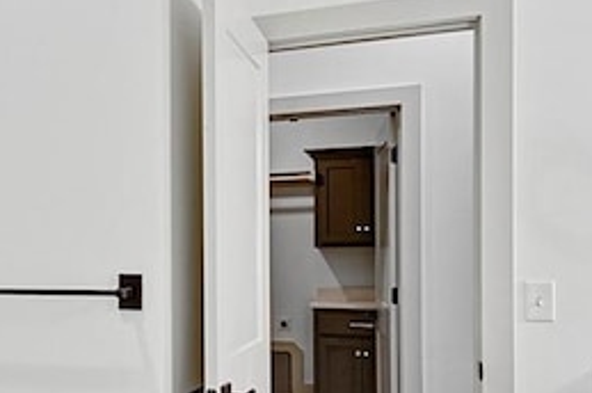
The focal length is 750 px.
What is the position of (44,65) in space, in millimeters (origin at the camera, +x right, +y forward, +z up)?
(-691, 2004, 363)

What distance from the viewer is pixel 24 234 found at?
197 cm

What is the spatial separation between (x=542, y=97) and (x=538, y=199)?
318 millimetres

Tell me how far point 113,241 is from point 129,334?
0.25 metres

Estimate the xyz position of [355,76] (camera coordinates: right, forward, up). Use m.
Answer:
(0.27, 3.97, 0.59)

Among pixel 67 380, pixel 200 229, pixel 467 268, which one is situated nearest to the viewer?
pixel 67 380

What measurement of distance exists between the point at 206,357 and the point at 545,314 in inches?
46.6

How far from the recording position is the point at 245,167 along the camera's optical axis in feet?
7.59

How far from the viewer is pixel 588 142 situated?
252 cm

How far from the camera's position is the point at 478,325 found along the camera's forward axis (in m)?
2.61

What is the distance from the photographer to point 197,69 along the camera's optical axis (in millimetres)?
2344

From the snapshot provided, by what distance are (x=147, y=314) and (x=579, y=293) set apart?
53.7 inches

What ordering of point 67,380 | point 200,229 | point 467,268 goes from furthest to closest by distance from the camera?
point 467,268 > point 200,229 > point 67,380

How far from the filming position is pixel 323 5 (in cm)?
269

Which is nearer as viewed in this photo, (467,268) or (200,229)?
(200,229)

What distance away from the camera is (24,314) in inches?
77.1

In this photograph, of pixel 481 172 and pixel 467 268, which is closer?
pixel 481 172

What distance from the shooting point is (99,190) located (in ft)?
6.40

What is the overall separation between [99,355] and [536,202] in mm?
1442

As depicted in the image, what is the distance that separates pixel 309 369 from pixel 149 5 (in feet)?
16.4

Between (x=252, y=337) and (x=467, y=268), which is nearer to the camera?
(x=252, y=337)

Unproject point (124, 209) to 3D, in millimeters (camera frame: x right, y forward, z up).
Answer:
(-454, 1936, -33)

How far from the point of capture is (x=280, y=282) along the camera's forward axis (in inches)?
268
